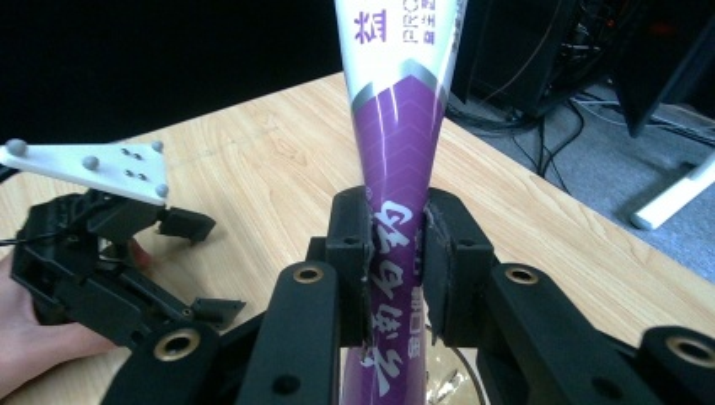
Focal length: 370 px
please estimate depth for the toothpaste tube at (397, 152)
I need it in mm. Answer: Around 81 mm
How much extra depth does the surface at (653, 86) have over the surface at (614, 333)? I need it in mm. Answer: Around 988 mm
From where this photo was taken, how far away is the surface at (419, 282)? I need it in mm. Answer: Around 95 mm
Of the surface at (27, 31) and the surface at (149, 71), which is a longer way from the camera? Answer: The surface at (149, 71)
